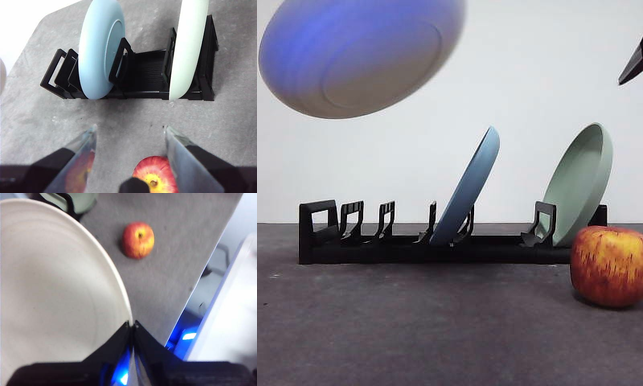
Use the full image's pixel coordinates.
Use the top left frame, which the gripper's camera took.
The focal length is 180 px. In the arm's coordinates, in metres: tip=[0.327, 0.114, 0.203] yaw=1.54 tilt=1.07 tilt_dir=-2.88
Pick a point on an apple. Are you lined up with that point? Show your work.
Apple: pixel (154, 177)
Where the gripper would land if lowered vertically: (188, 180)
Gap right in the picture ≈ -0.031 m
Gap up in the picture ≈ -0.003 m
Picture right, in the arm's axes = (cos(yaw), sin(yaw)) = (cos(1.54), sin(1.54)) = (0.031, 1.000)
Picture up, in the arm's axes = (-sin(yaw), cos(yaw)) = (-1.000, 0.031)
Move = gap right × picture right + gap up × picture up = -0.031 × (0.031, 1.000) + (-0.003) × (-1.000, 0.031) = (0.002, -0.031) m
Target = tip + move = (0.327, 0.114) + (0.002, -0.031) = (0.329, 0.083) m
Length of the move = √(0.002² + (-0.031)²) = 0.031 m
Lined up (within 0.02 m)? 0.031 ≥ 0.02, so no
